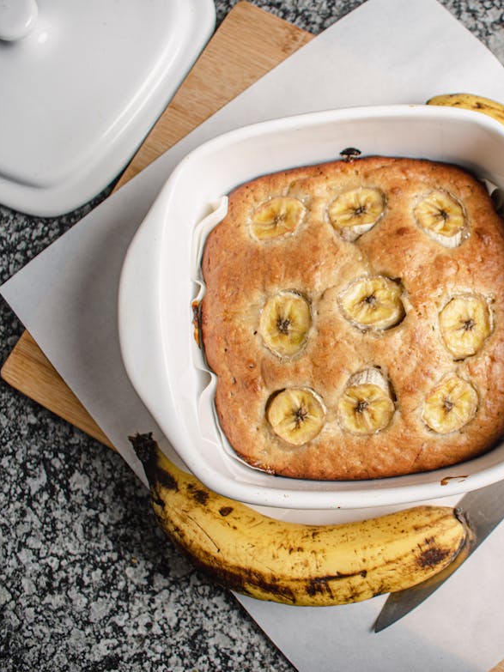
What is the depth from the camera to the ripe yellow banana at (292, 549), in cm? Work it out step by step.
Edges: (136, 455), (469, 538)
Real span across the view ≈ 18.6 cm
Apparent span = √((469 - 136)² + (538 - 455)²) = 343 px
Focal length ≈ 890 px
Depth = focal length · real span / apparent span = 890 · 18.6 / 343 = 48.3 cm
